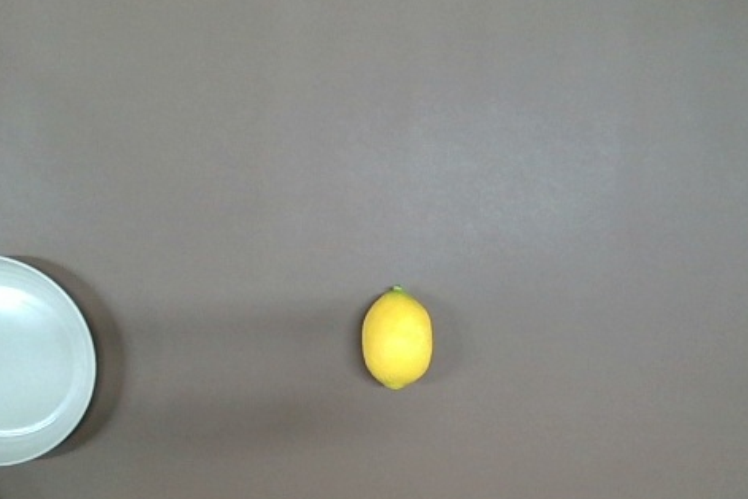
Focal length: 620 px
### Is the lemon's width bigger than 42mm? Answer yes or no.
yes

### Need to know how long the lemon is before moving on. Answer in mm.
91mm

